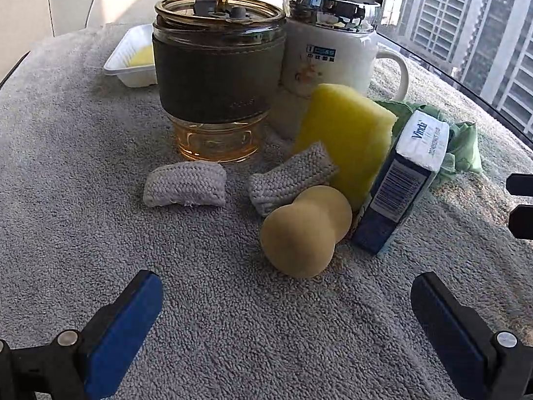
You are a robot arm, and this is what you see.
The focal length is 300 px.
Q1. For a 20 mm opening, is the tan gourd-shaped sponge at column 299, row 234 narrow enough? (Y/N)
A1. N.

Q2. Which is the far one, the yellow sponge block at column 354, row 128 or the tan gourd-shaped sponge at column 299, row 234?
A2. The more distant is the yellow sponge block.

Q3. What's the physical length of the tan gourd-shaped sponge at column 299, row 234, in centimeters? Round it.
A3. close to 5 cm

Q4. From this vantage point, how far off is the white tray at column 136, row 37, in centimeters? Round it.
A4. Roughly 36 cm from the viewpoint.

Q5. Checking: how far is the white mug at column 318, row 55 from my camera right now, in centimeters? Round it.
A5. It's roughly 19 cm from the lens.

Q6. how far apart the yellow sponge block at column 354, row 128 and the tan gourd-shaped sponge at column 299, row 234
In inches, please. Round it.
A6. It's about 3 in.

